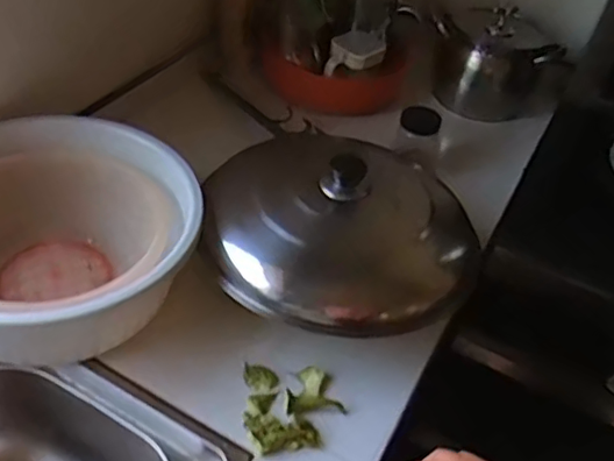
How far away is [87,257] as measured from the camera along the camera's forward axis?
2.551ft

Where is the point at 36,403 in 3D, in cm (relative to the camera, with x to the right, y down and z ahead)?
(-31.1, 19.9, 74.2)

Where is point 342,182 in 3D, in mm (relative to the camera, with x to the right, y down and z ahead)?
(39, -54, 734)

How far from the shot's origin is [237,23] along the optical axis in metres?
1.073

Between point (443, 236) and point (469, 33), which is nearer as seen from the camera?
point (443, 236)

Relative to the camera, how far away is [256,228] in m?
0.703

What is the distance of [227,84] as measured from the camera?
110.0cm

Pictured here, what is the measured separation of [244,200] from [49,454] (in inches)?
14.74

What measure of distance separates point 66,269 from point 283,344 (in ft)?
0.888

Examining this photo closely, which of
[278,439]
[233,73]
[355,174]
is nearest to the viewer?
[278,439]

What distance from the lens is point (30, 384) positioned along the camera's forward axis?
737 millimetres

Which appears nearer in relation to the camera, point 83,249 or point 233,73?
point 83,249

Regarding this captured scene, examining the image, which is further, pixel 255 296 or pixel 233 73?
pixel 233 73

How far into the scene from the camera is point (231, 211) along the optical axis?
721 millimetres

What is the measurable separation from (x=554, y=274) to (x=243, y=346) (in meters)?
0.394

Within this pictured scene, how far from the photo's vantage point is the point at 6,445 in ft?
2.414

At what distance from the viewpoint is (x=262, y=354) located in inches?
28.31

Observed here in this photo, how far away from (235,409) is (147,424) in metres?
0.092

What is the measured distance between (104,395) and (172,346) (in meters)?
0.087

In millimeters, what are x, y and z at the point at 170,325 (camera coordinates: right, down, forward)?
(-154, 107, 733)

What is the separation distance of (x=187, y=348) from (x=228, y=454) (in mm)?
131

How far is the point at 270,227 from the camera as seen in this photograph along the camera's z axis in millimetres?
698

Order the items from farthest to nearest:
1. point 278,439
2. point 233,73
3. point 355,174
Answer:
point 233,73, point 355,174, point 278,439
